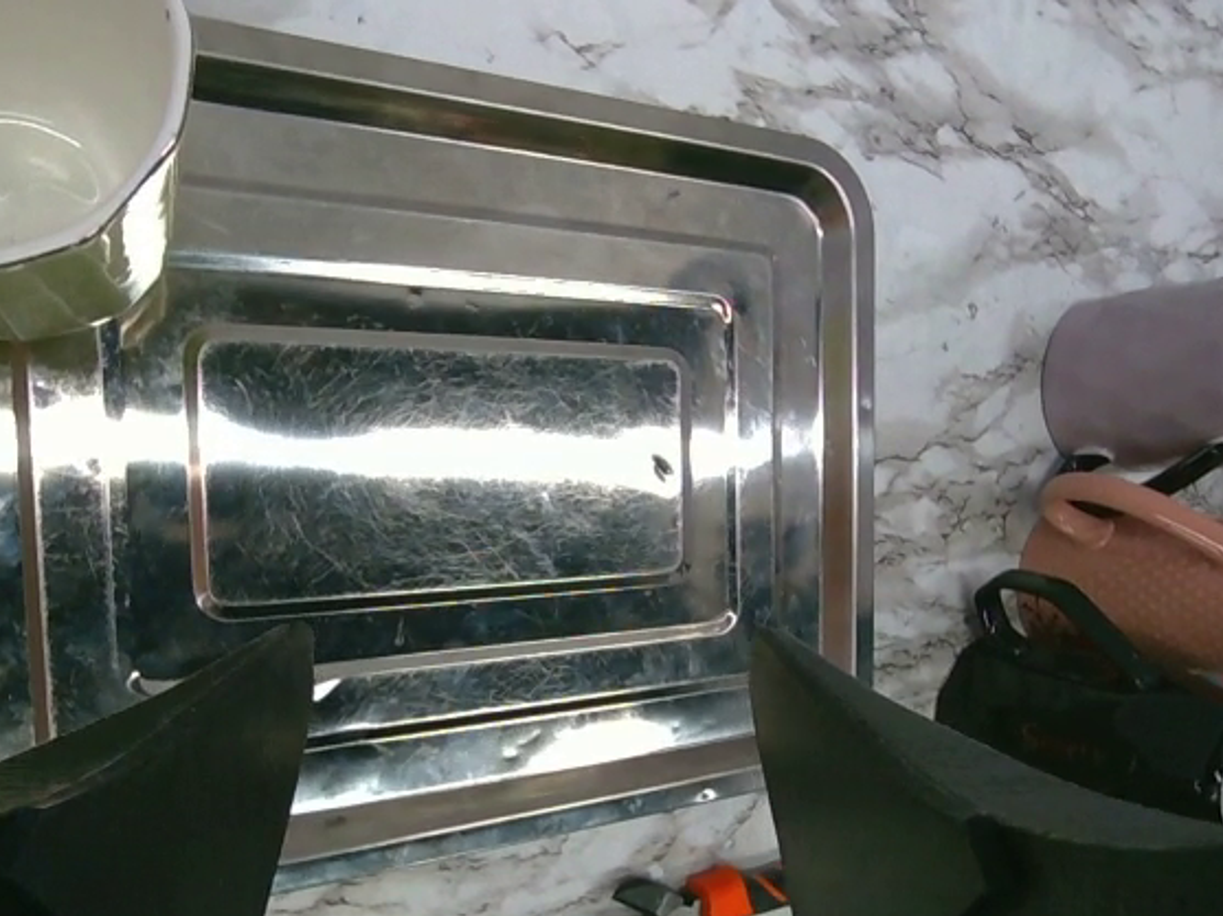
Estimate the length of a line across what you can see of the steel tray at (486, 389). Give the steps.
Actual size ≈ 27.0 cm
Edges: (295, 884), (448, 70)
Size in pixels = √((448 − 295)² + (884 − 70)²) = 828 px
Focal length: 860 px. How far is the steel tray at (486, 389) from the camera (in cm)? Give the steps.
Distance = focal length × actual size / size in pixels = 860 × 27.0 / 828 = 28.0 cm
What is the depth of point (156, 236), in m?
0.207
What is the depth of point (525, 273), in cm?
30.1
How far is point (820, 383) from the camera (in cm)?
36.0
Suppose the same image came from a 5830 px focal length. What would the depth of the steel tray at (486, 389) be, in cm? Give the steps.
Distance = focal length × actual size / size in pixels = 5830 × 27.0 / 828 = 190.1 cm
